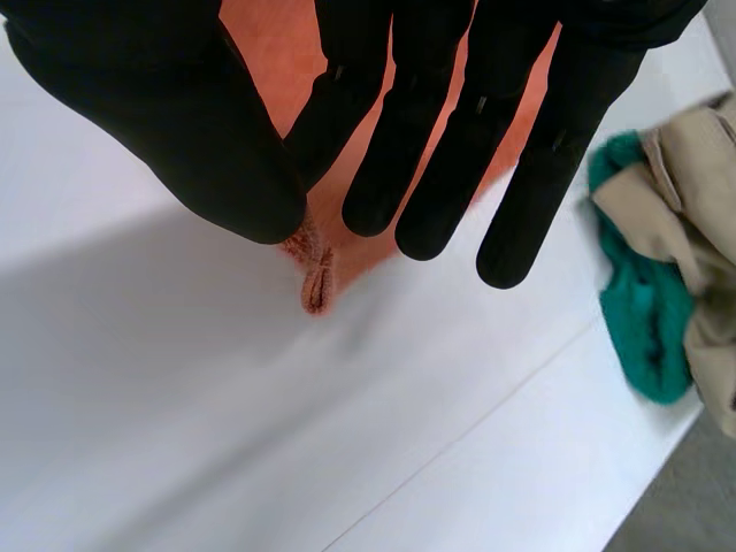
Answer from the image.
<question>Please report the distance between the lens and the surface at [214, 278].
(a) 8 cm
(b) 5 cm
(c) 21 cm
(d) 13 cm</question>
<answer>(c) 21 cm</answer>
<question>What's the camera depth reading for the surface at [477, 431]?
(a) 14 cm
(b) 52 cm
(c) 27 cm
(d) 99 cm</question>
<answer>(c) 27 cm</answer>
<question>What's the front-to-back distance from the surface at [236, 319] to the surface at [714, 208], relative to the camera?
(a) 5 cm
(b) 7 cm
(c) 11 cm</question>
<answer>(b) 7 cm</answer>
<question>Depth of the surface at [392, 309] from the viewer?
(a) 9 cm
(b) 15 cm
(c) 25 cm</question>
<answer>(c) 25 cm</answer>
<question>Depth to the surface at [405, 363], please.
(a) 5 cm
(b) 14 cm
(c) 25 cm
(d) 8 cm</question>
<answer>(c) 25 cm</answer>
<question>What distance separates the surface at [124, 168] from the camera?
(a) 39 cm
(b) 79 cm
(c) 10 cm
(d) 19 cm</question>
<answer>(d) 19 cm</answer>
